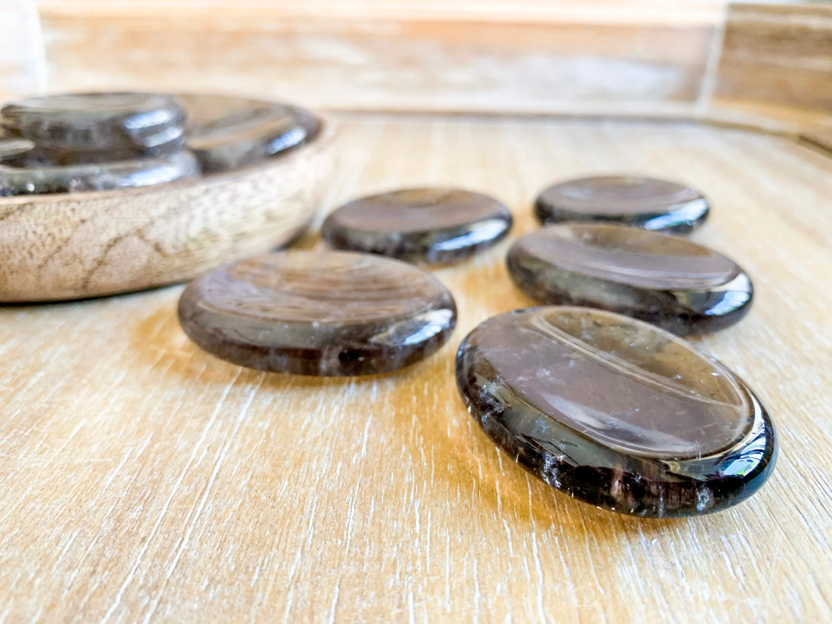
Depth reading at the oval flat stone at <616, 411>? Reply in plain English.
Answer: Roughly 4.4 inches from the viewpoint.
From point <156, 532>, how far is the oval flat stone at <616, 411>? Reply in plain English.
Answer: 2.2 inches
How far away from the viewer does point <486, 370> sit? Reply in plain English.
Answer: About 4.7 inches from the camera.
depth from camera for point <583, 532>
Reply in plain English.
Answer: Roughly 4.2 inches from the viewpoint.
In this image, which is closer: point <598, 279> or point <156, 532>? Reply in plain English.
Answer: Point <156, 532> is closer to the camera.
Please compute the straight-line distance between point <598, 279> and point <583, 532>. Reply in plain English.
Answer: 2.0 inches
